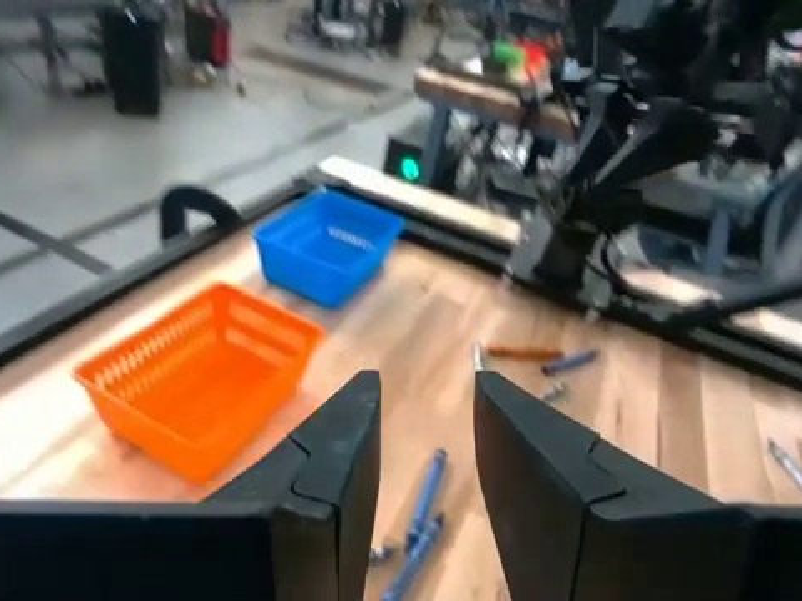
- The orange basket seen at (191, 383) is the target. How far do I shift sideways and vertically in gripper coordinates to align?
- 168 millimetres to the left, 156 millimetres down
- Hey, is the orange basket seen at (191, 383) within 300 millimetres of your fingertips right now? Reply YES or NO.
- NO
